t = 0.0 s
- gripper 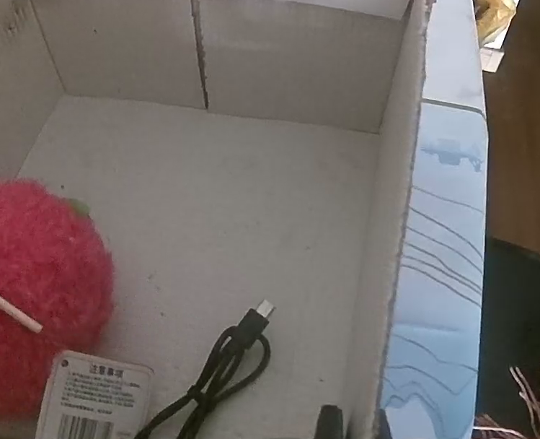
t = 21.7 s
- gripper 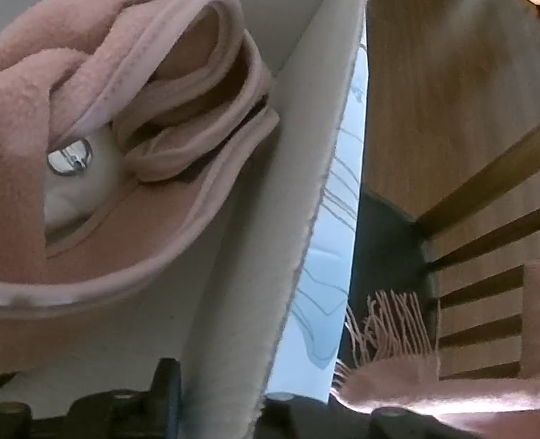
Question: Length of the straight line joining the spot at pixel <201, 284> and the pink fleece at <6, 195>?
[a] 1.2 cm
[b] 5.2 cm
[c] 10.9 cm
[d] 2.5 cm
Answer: [c] 10.9 cm

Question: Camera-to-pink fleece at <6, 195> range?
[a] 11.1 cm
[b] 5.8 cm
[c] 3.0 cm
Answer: [a] 11.1 cm

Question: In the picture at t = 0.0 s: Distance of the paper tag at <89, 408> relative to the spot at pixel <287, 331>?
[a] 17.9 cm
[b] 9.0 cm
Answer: [b] 9.0 cm

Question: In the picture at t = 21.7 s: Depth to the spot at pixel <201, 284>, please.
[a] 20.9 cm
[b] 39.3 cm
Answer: [a] 20.9 cm

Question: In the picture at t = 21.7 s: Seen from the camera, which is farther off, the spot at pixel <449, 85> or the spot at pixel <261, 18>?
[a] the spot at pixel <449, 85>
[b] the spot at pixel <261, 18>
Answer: [a] the spot at pixel <449, 85>

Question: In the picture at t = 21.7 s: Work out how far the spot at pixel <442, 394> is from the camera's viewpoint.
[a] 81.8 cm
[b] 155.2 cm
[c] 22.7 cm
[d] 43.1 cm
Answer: [d] 43.1 cm

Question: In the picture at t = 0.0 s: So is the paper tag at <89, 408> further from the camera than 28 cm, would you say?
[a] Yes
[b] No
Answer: [b] No

